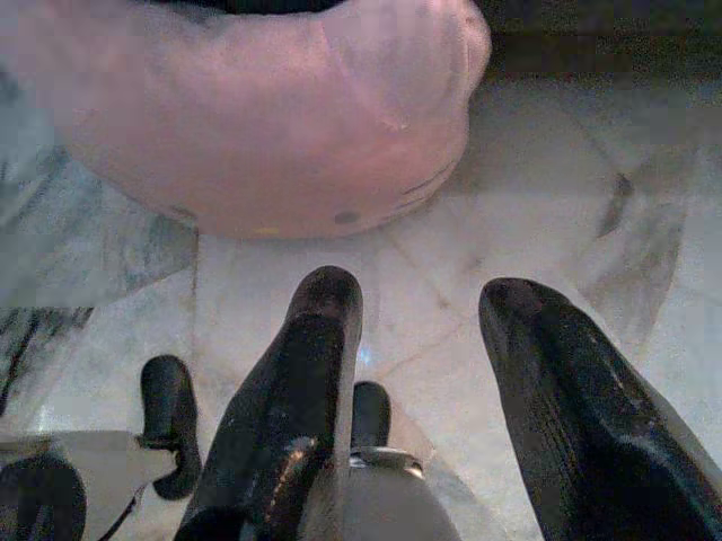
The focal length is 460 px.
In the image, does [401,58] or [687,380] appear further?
[687,380]

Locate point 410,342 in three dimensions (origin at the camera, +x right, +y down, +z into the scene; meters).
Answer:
(0.067, 0.107, 0.638)

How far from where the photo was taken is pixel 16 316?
67.1cm

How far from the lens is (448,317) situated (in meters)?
0.64

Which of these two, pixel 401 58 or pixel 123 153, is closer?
pixel 401 58

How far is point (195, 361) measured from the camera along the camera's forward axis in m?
0.65

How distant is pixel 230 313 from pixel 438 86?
0.44 metres

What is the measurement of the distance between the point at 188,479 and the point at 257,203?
38.9 cm

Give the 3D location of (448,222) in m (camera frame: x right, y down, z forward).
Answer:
(0.125, -0.062, 0.660)

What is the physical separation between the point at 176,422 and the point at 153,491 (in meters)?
0.11

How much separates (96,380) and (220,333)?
0.19 meters

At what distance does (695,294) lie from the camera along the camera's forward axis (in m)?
0.64

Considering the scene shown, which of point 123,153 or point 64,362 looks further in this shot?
point 64,362

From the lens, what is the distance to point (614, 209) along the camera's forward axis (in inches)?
25.97

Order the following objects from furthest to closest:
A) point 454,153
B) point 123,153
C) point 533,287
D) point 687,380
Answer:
point 687,380 > point 454,153 > point 123,153 > point 533,287

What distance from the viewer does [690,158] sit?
0.67 m

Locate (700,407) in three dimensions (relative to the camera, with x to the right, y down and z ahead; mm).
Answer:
(458, 193, 617)

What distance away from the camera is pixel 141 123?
383 millimetres

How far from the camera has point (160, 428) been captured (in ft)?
1.96

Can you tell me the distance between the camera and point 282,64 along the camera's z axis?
0.34m

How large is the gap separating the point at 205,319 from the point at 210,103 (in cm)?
37.1

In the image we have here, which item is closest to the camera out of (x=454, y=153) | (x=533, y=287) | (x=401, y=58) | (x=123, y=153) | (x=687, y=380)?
(x=533, y=287)

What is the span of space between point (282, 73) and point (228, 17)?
0.218ft
